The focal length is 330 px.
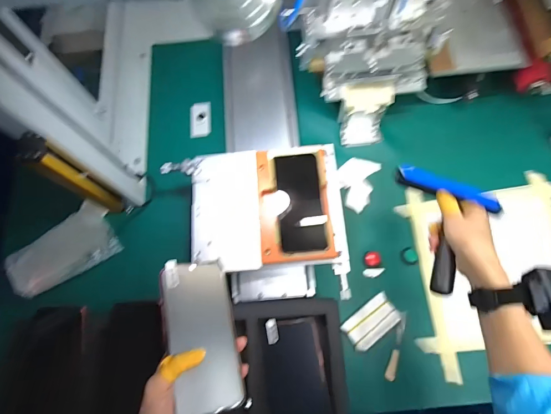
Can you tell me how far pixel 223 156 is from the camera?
592 mm

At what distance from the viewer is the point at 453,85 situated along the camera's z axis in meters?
0.64

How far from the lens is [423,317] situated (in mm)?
576

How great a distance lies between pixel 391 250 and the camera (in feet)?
2.01

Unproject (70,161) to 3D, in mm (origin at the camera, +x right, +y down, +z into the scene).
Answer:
(-262, -58, 426)

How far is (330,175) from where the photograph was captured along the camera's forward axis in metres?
0.55

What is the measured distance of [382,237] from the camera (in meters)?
0.62

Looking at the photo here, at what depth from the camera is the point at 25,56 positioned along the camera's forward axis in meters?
0.41

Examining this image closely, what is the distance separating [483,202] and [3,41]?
660 millimetres

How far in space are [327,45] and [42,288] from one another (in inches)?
25.73

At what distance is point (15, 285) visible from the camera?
22.75 inches

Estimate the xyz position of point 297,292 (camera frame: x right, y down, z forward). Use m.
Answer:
(0.036, 0.135, 0.528)

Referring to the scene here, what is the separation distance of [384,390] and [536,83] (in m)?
0.61

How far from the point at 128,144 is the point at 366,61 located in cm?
46.5

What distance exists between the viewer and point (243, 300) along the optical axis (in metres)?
0.53

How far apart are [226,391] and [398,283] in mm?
363

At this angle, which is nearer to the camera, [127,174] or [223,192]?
[223,192]

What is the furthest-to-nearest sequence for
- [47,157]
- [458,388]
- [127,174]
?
[127,174] → [458,388] → [47,157]

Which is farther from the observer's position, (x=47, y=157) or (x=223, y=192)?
(x=223, y=192)

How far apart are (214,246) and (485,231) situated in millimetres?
379

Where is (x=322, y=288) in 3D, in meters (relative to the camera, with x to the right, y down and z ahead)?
(0.076, 0.130, 0.534)

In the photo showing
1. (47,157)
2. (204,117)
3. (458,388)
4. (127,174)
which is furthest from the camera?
(204,117)
